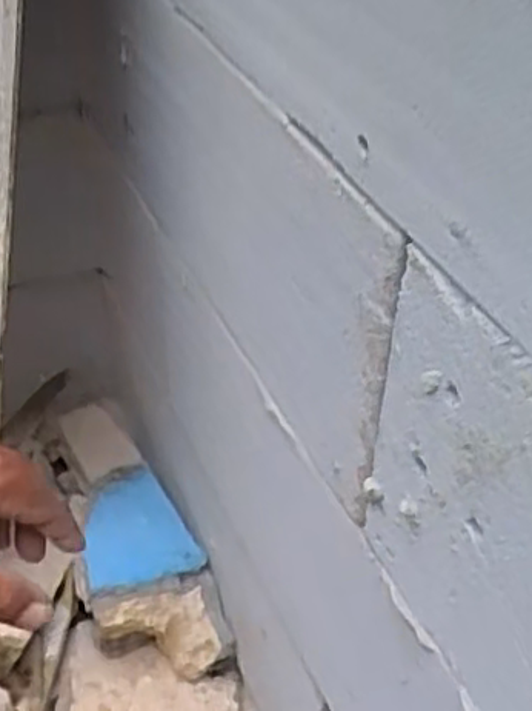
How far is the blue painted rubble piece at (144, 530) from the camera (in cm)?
90.8
